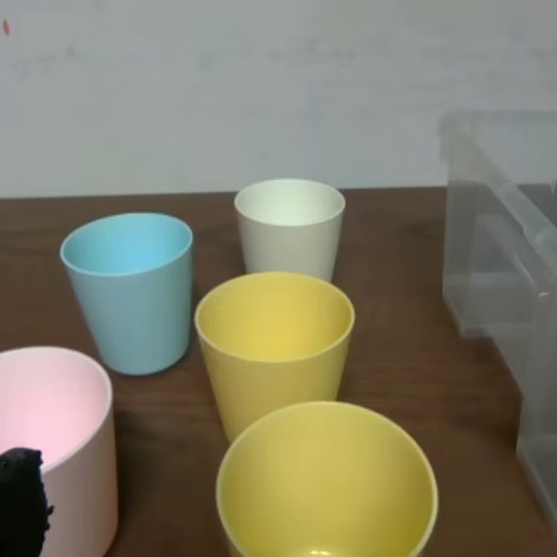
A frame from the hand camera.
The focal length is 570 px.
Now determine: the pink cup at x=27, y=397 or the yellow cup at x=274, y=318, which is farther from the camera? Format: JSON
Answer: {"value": "yellow cup"}
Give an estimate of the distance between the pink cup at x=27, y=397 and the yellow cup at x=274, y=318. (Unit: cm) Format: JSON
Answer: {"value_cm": 12.8}
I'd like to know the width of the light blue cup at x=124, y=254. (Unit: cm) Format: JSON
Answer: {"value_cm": 6.6}
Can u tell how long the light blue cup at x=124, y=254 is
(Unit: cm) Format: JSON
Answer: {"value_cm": 9.9}
